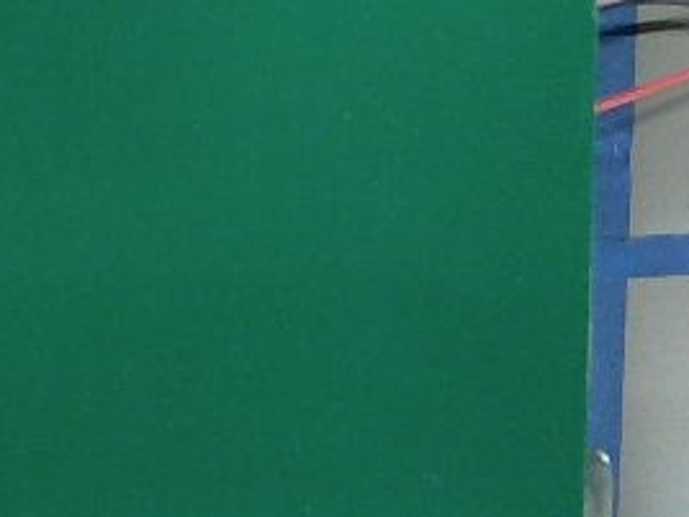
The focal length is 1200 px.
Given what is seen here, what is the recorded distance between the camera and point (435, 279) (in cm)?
19.9

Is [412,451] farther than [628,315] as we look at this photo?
No

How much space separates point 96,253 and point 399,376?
5.4 cm

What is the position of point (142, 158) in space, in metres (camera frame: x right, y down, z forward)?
(-0.031, -0.015, 0.183)

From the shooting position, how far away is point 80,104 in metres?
0.18

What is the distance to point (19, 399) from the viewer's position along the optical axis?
0.19 m

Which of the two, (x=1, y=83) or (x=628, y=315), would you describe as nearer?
(x=1, y=83)

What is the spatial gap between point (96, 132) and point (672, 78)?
0.492 ft

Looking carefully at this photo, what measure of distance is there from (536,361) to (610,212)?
0.09 m

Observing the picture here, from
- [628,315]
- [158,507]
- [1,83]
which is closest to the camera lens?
[1,83]

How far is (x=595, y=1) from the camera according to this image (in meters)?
0.20

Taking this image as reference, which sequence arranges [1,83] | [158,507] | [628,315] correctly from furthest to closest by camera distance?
1. [628,315]
2. [158,507]
3. [1,83]

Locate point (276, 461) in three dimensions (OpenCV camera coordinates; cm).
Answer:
(-1.1, 3.3, 19.9)

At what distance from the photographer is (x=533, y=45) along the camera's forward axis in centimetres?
19.4

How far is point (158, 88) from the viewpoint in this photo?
0.18 metres

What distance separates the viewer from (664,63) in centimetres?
27.8

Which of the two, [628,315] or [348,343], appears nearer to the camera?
[348,343]

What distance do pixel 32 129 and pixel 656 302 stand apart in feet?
0.55

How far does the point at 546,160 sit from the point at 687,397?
12.0 cm

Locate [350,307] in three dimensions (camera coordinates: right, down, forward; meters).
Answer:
(0.001, 0.008, 0.197)

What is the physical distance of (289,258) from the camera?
19.3 centimetres

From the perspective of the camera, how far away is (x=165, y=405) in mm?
193

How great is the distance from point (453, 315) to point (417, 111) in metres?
0.03
